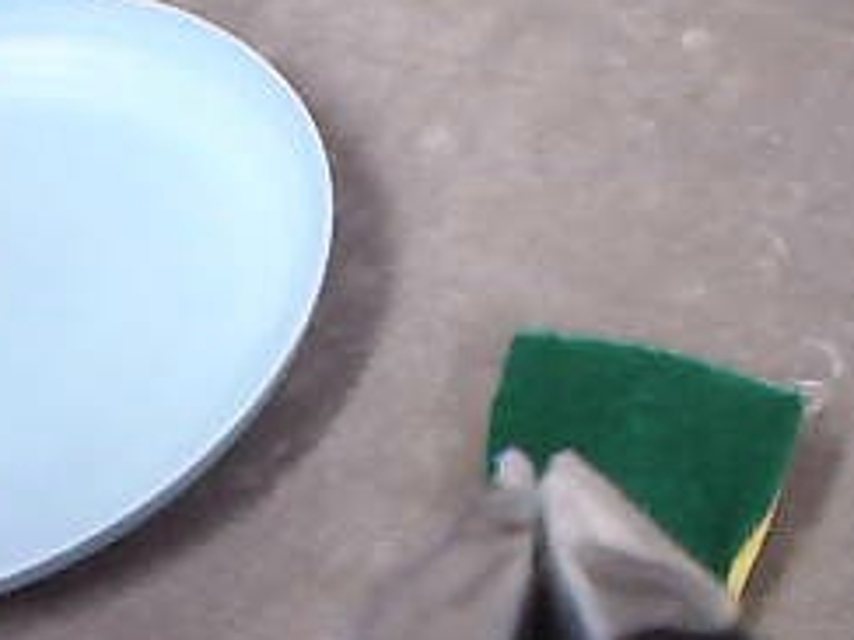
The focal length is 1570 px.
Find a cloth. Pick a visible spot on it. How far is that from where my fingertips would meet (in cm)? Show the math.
Where the fingertips would meet: at (540, 509), depth ≈ 13.4 cm
Cloth: at (652, 452), depth ≈ 33.3 cm
Forward = object depth - fingertip depth = 33.3 - 13.4 = 19.9 cm
Right of the fingertips ≈ 2.3 cm
Down from the fingertips ≈ 2.7 cm
Straight-line distance = sqrt(forward^2 + right^2 + down^2) = sqrt(19.9^2 + 2.3^2 + 2.7^2) = 20.2 cm
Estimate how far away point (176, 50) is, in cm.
44.3
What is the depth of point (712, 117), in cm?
45.0
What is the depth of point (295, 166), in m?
0.413
